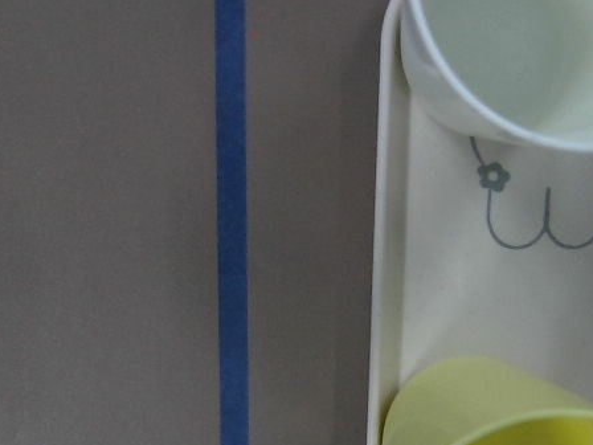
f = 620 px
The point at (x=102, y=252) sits 21 cm from the camera.
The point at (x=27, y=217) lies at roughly 21 cm from the camera.
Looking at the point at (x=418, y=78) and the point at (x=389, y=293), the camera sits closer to the point at (x=418, y=78).
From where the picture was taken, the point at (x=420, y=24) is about 12 cm away.
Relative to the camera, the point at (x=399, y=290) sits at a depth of 20 cm.
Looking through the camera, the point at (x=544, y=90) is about 20 cm away.
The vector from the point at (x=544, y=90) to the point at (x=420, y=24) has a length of 10 cm.
